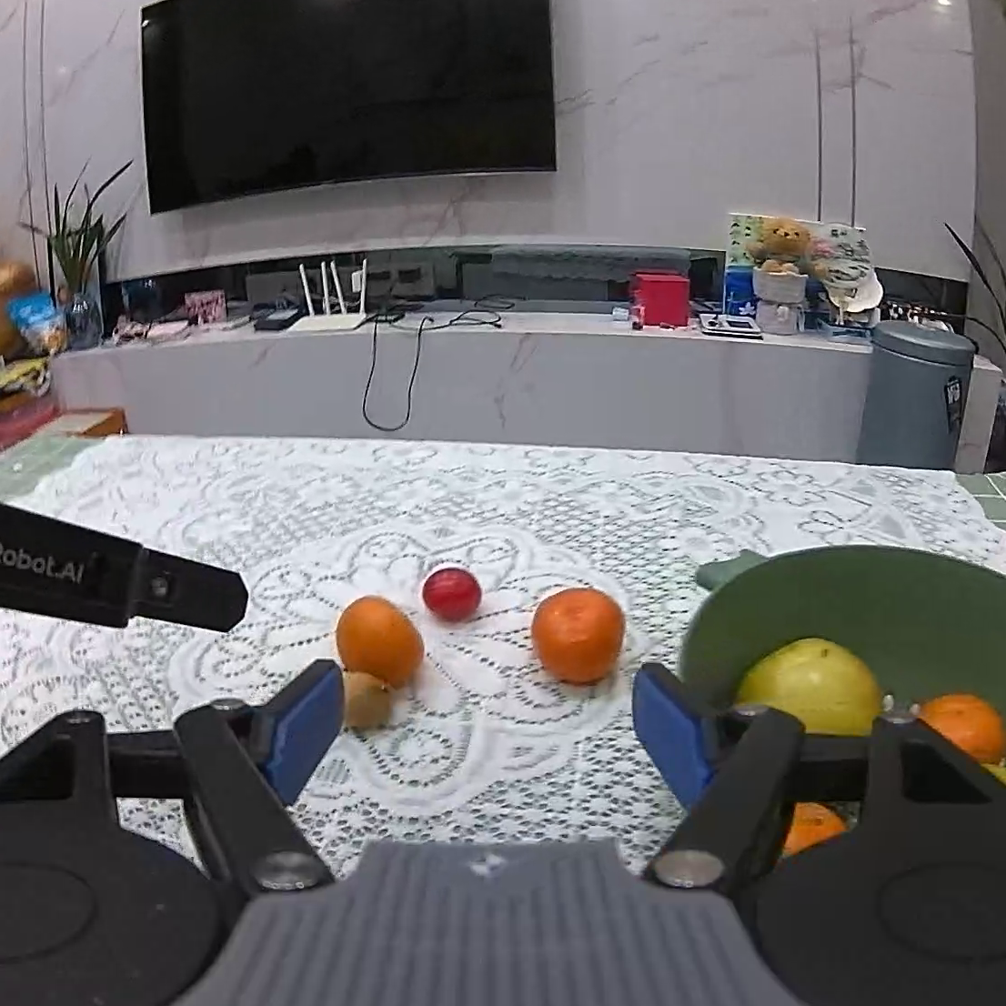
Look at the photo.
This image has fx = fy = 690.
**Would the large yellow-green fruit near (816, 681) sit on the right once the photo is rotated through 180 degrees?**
no

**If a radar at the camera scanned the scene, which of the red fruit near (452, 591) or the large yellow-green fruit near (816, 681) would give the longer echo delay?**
the red fruit

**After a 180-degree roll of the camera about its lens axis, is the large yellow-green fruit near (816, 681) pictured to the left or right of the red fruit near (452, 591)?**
left

